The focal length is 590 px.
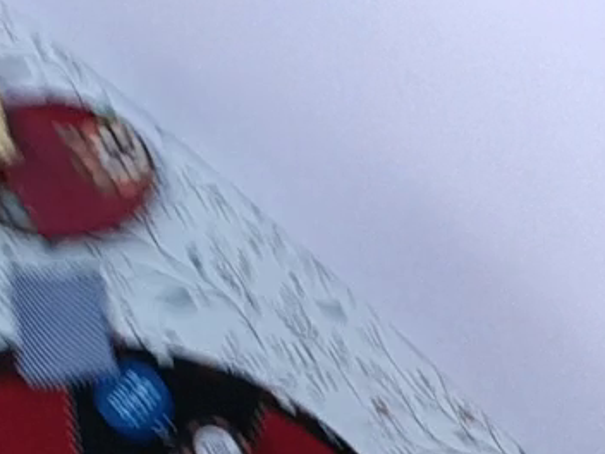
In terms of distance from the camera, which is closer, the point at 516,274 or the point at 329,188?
the point at 516,274

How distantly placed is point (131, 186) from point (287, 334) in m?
0.17

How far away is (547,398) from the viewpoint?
0.45 meters

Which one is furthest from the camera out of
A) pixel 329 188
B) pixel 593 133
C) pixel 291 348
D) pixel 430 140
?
pixel 329 188

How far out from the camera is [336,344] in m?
0.46

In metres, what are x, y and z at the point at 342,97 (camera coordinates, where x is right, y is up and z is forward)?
(0.031, 0.095, 0.426)

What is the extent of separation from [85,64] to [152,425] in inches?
14.39

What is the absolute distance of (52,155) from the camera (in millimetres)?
437

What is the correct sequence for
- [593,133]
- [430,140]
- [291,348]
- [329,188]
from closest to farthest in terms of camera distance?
[593,133]
[430,140]
[291,348]
[329,188]

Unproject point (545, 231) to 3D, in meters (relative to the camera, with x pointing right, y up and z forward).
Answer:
(0.173, 0.000, 0.393)

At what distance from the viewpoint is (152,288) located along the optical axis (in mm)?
410

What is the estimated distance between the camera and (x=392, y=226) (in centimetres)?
45.7

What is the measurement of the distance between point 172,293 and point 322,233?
0.14m

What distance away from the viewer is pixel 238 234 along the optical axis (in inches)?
19.00

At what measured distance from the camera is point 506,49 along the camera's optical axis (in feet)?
1.15

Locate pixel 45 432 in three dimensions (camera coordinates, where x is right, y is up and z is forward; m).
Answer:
(-0.150, -0.121, 0.307)

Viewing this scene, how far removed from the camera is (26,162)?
418mm

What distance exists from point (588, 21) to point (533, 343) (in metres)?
0.24

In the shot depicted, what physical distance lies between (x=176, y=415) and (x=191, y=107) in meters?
0.27

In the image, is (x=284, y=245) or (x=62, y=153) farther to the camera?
(x=284, y=245)

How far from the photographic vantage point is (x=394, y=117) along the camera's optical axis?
0.41 metres

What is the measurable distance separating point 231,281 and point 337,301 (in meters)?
0.10

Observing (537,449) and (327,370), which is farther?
(537,449)
